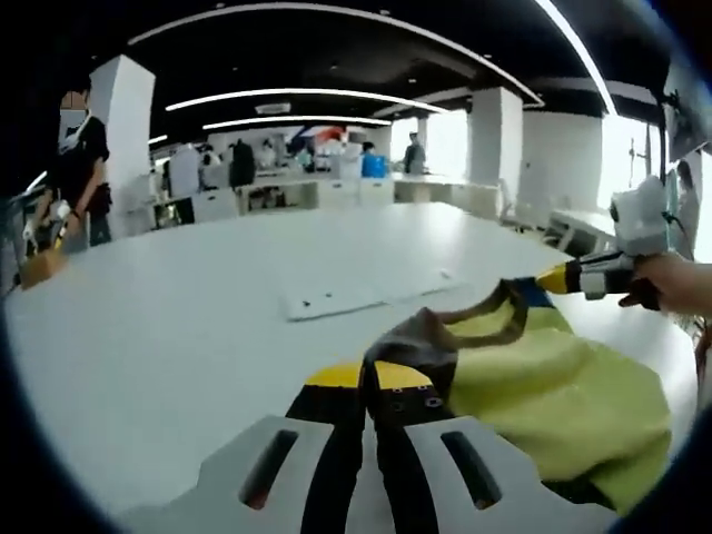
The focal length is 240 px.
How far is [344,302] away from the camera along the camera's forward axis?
1.018ft

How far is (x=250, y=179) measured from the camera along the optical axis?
185.3cm

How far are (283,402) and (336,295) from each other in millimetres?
177

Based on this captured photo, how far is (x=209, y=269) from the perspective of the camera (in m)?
0.379

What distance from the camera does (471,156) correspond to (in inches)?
142.25

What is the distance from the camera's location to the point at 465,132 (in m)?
3.996

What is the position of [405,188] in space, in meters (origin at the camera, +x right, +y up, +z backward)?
(0.460, 0.866, -2.603)

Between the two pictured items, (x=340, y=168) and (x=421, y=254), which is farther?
(x=340, y=168)

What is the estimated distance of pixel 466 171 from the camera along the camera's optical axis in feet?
12.579

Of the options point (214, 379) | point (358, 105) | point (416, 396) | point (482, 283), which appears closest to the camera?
point (416, 396)

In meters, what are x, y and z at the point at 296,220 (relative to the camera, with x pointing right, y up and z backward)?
(-0.208, 0.129, -0.684)

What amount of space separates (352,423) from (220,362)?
202mm

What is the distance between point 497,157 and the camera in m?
3.107

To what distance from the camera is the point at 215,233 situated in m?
0.583

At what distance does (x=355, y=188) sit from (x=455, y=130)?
3596 millimetres

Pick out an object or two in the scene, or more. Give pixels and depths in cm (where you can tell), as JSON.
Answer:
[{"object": "yellow shirt", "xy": [556, 389]}, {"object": "white tabletop", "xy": [168, 334], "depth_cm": 21.3}]

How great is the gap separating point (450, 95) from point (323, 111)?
10.127ft

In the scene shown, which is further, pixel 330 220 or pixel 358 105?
pixel 358 105
